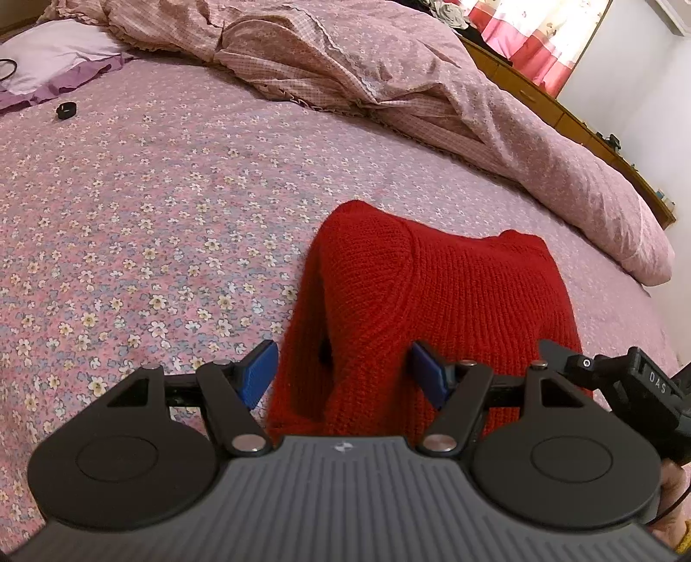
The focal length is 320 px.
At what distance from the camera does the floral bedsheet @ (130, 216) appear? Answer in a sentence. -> The camera is 21.6 centimeters from the floral bedsheet @ (130, 216).
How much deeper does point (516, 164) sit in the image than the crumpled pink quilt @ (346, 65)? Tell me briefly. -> Looks like 7.8 centimeters.
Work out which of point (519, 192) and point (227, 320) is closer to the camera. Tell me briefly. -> Going with point (227, 320).
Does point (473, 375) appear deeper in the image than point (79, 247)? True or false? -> False
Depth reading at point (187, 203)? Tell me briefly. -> About 25.2 centimeters from the camera.
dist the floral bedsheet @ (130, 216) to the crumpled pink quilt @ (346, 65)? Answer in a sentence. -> I'd say 44.1 centimeters.
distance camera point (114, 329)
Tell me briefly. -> About 15.7 centimeters.
